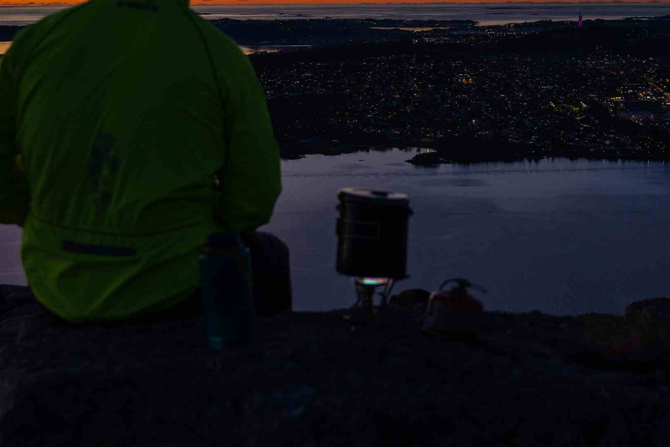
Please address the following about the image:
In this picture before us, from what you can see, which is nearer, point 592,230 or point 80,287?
point 80,287

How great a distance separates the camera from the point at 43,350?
4420 millimetres

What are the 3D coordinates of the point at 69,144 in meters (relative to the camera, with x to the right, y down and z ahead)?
(-1.09, -0.34, 3.97)

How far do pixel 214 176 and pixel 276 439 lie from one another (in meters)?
1.19

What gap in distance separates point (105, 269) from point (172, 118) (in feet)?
2.65

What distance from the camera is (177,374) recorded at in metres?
4.17

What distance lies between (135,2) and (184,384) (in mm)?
1655

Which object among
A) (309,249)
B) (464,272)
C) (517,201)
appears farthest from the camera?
(517,201)

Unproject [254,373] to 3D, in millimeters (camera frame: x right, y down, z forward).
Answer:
(-334, 649, 4174)

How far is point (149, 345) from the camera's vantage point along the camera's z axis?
438 cm

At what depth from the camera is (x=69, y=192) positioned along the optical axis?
4.05 meters

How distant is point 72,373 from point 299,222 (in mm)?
60765

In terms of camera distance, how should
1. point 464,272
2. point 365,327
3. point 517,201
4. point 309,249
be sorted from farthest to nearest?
point 517,201, point 309,249, point 464,272, point 365,327

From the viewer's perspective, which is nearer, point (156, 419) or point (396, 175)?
point (156, 419)

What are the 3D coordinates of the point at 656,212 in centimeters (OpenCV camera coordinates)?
(2376, -58, 6438)

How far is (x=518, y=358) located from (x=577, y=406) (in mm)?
616

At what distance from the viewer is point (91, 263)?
14.1 ft

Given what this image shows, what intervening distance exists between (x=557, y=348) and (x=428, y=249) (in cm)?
4941

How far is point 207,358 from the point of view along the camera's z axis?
4.29m

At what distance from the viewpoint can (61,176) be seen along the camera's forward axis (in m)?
4.04

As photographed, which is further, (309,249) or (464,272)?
(309,249)

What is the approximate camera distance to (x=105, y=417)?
4.07 m

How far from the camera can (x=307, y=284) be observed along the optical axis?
178 ft
